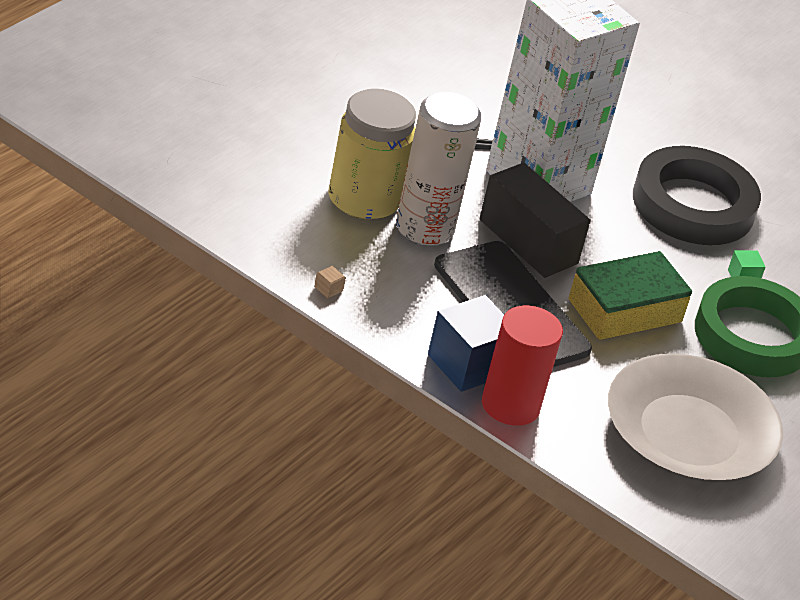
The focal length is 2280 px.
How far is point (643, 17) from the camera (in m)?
2.33
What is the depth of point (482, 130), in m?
2.13
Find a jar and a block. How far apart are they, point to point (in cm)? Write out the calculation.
Jar: pixel (372, 154), depth ≈ 195.3 cm
Block: pixel (746, 264), depth ≈ 201.2 cm
Gap across the image ≈ 34.3 cm
Depth gap = 201.2 - 195.3 = 5.9 cm
Distance = √(gap across the image² + depth gap²) = √(34.3² + 5.9²) = 34.8 cm
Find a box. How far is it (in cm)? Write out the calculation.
Pixel: (534, 219)
Opposite edges: (488, 180), (579, 258)
Apparent span = √((579 - 488)² + (258 - 180)²) = 120 px
True span ≈ 10.5 cm
Depth = focal length × true span / apparent span = 2280 × 10.5 / 120 = 199.5 cm
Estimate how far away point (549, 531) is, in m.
2.68
